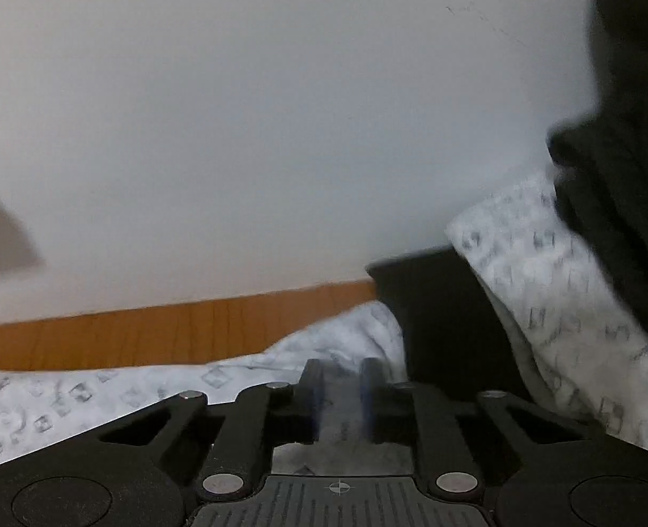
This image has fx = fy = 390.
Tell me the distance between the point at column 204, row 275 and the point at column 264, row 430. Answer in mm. They're about 144 mm apart.
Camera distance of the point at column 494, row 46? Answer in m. Depth: 0.148 m.
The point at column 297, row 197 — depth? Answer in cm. It's 18.5 cm away.
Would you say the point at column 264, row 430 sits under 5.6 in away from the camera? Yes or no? yes
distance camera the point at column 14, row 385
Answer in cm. Somewhere near 15.8 cm.
